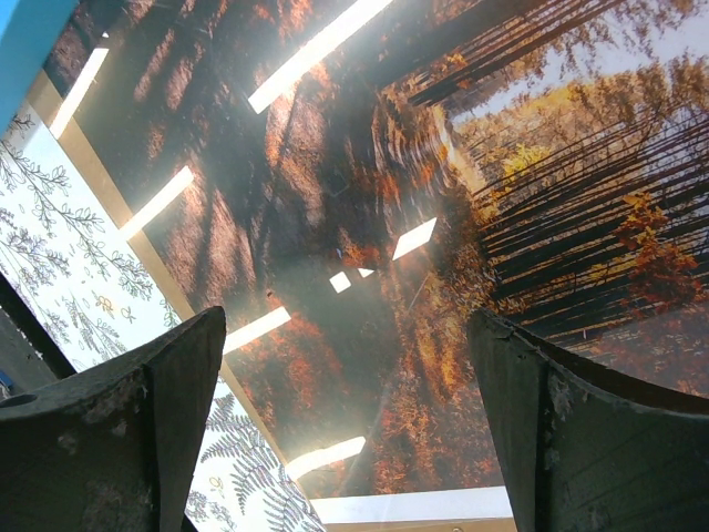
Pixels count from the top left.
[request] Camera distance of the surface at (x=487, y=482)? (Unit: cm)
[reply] Estimated at 17.7 centimetres.
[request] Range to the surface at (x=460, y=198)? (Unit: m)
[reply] Roughly 0.136 metres from the viewpoint.
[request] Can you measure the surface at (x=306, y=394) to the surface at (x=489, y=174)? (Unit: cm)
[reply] Looks like 12.6 centimetres.
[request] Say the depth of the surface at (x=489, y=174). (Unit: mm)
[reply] About 130 millimetres.
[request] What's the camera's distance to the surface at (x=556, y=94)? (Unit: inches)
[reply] It's 4.5 inches away.
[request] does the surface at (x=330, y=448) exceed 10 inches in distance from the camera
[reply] No
